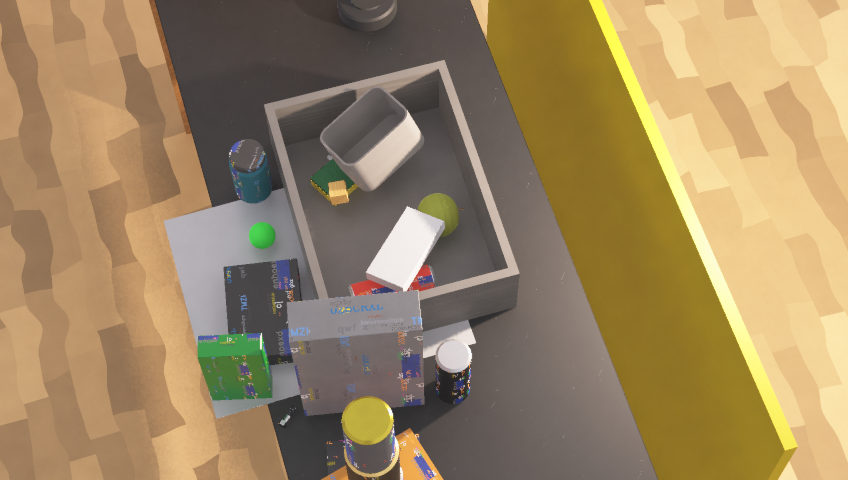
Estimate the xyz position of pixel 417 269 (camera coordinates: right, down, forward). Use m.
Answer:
(-0.010, 0.045, 2.410)

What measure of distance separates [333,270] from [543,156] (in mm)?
901

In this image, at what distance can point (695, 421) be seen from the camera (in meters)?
2.670

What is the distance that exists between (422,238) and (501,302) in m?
0.158

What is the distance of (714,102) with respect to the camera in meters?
3.471

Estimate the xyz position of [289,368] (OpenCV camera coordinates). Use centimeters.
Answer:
(-20.8, 19.8, 241.7)

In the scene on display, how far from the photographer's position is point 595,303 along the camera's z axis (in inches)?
124.74

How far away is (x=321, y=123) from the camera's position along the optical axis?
2566 millimetres

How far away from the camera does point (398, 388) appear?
91.26 inches

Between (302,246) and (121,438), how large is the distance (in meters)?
0.890

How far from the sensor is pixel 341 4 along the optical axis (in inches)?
105.76

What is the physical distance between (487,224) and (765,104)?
1247 mm

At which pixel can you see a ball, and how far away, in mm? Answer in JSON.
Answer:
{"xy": [262, 235], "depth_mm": 2477}

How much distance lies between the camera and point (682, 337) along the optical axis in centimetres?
260.6

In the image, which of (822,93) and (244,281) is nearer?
(244,281)

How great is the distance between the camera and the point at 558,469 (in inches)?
92.11

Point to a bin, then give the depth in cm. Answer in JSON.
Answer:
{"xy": [372, 138], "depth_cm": 254.4}

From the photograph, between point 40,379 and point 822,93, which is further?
point 822,93

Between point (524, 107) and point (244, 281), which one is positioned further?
point (524, 107)
